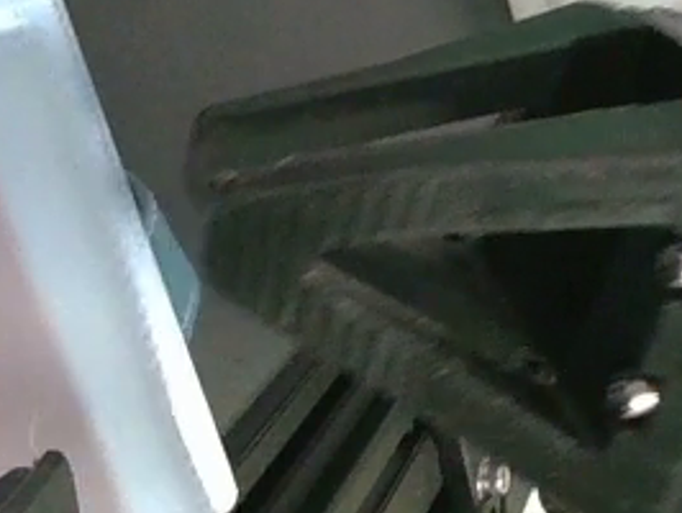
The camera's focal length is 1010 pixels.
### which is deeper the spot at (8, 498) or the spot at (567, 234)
spot at (567, 234)

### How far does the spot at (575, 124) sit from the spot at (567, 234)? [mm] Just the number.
30

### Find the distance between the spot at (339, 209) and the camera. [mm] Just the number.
134

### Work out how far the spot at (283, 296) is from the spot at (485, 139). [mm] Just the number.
35

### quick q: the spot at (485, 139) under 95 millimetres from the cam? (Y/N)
N

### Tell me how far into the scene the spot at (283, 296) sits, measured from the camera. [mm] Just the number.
139

